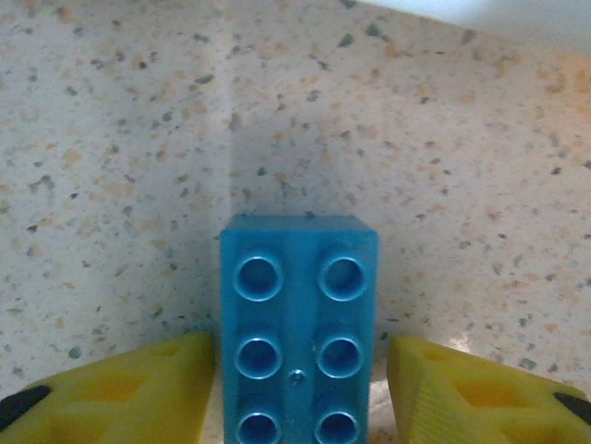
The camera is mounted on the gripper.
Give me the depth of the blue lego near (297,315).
7.3 cm
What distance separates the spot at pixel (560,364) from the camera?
9.9 cm
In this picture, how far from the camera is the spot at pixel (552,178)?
9.0 cm
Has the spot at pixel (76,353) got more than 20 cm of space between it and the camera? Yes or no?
no
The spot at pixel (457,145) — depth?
8.8 cm
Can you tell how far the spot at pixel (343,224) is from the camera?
7.8 cm
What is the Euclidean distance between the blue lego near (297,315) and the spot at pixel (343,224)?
2.2 cm
